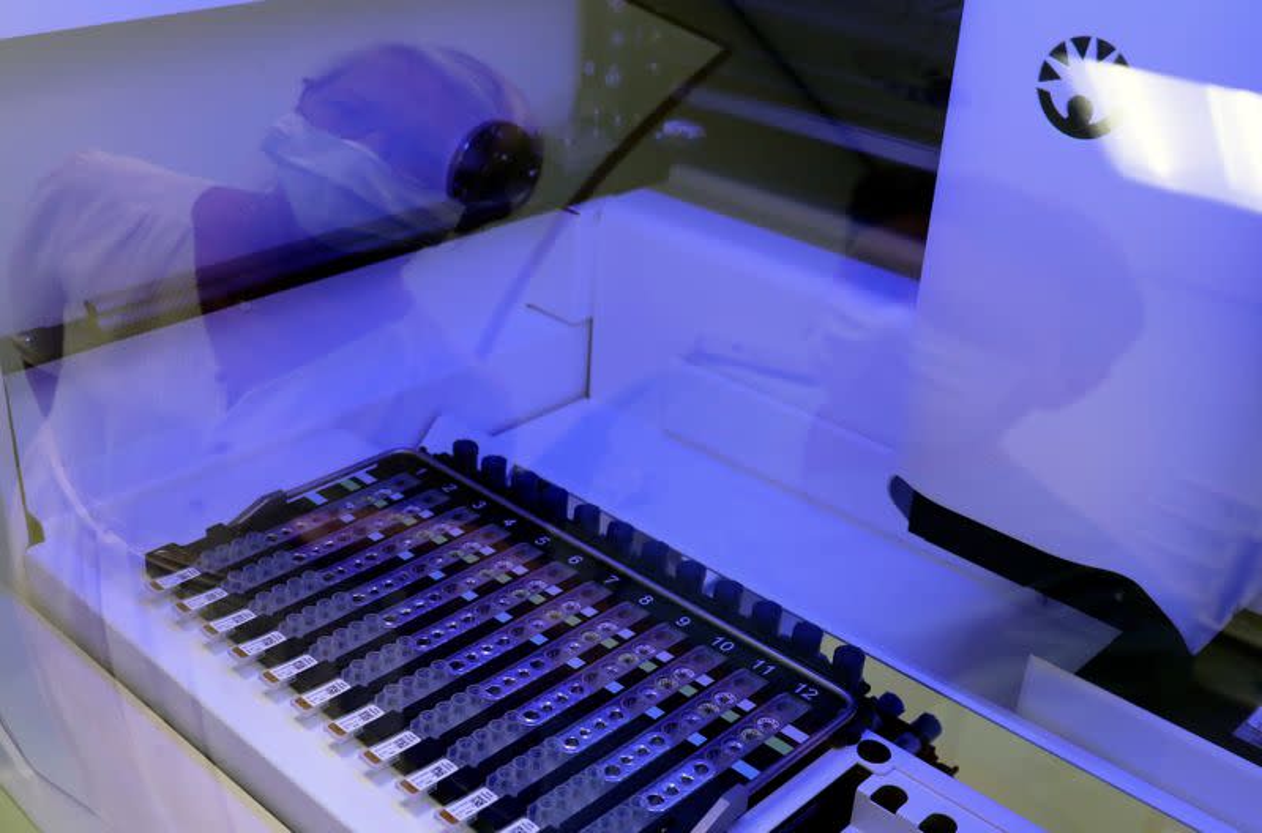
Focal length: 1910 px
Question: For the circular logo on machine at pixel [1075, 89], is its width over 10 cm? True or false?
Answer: False.

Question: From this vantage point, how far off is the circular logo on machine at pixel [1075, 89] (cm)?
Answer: Around 115.0 cm.

